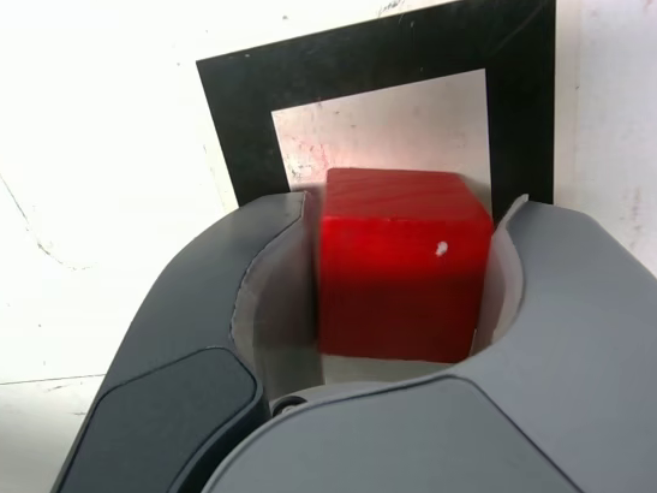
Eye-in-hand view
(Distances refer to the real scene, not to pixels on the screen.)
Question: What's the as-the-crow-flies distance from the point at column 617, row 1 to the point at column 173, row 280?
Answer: approximately 0.128 m

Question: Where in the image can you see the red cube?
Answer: column 400, row 263

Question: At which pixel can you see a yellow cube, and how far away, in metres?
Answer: not in view

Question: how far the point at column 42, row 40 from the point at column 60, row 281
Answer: approximately 0.086 m

